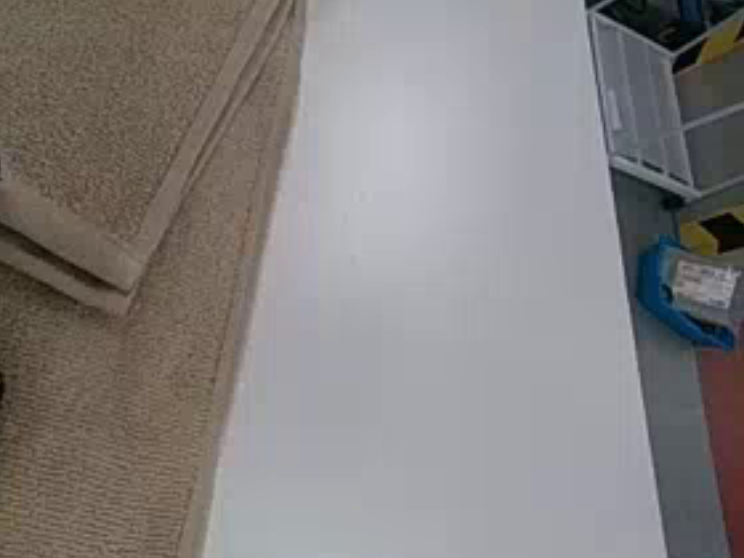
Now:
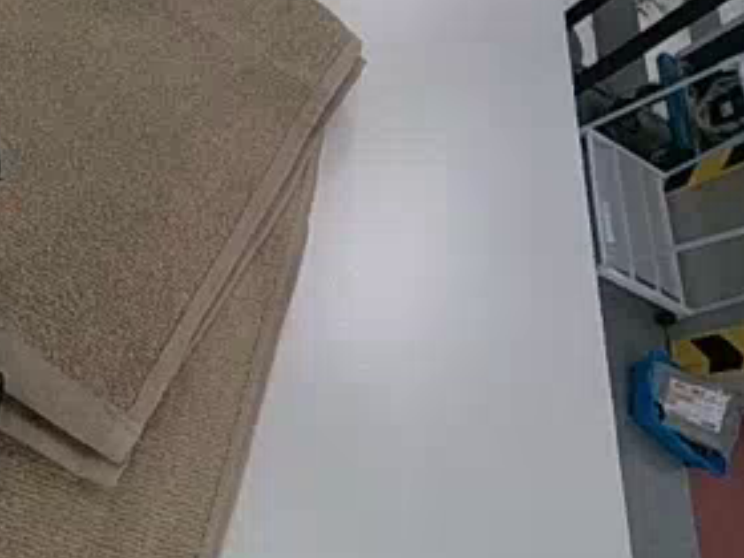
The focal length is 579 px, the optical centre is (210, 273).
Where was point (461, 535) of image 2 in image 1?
[473, 361]
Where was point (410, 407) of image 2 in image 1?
[416, 244]
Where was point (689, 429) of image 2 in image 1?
[698, 308]
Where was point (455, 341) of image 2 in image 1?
[458, 180]
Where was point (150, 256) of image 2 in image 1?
[139, 94]
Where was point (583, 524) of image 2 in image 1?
[593, 350]
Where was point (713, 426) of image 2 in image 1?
[722, 304]
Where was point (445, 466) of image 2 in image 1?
[454, 298]
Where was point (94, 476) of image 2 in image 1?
[104, 306]
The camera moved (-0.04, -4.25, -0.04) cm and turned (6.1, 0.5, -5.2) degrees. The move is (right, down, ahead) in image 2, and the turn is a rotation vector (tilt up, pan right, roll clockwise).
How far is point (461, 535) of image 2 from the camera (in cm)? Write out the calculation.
Same point in image 1: (473, 361)
Lens distortion: small
Without the rotation = (473, 361) rotated by (-6.1, -0.5, 5.2) degrees = (461, 449)
Parallax in y = 449 - 535 = -86 px
Pixels from centre = 449 - 273 = 176 px
Depth = (focal length * move down - pixels from centre * move ahead) / parallax = (579 * (-4.25) - 176 * (-0.04)) / (-86) = (-2460.75 - (-7.04)) / (-86) = -2453.71 / (-86) = 28.5 cm
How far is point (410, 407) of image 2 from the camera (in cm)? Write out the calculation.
Same point in image 1: (416, 244)
Lens distortion: small
Without the rotation = (416, 244) rotated by (-6.1, -0.5, 5.2) degrees = (410, 324)
Parallax in y = 324 - 407 = -83 px
Pixels from centre = 324 - 273 = 51 px
Depth = (focal length * move down - pixels from centre * move ahead) / parallax = (579 * (-4.25) - 51 * (-0.04)) / (-83) = (-2460.75 - (-2.04)) / (-83) = -2458.71 / (-83) = 29.6 cm
